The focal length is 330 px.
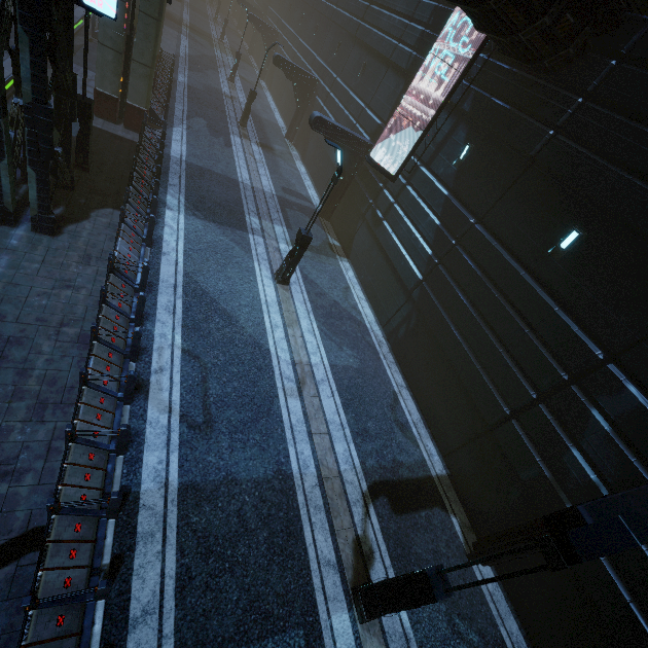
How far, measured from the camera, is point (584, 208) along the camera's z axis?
9.04m

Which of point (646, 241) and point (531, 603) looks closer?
point (646, 241)

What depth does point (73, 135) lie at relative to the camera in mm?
13646

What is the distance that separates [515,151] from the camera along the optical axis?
1098cm

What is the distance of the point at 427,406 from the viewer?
12.5m

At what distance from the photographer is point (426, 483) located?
10.5 metres

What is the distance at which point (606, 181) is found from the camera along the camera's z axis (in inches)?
336

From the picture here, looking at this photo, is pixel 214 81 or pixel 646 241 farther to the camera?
pixel 214 81

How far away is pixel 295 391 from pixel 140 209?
8641 mm

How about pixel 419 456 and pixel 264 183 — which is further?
pixel 264 183

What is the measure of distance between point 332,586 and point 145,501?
4447 millimetres

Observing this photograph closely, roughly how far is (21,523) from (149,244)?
8442 mm

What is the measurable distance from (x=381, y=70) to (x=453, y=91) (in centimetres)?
785

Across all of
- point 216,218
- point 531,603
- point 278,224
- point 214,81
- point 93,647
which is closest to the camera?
point 93,647

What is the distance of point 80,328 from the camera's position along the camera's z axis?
8.34 metres

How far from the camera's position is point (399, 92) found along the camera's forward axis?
16815 millimetres

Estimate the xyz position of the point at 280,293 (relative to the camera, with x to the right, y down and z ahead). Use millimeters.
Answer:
(-1775, -1220, 13309)

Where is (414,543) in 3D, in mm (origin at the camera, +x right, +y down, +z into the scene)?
(2429, 5942, 8911)

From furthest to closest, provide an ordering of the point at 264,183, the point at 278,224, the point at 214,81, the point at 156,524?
the point at 214,81, the point at 264,183, the point at 278,224, the point at 156,524

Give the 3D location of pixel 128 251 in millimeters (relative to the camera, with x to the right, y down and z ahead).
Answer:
(-6051, -2231, 10117)

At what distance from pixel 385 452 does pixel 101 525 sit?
7565 mm

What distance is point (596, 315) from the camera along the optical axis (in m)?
8.48

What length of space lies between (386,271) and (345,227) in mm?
5126
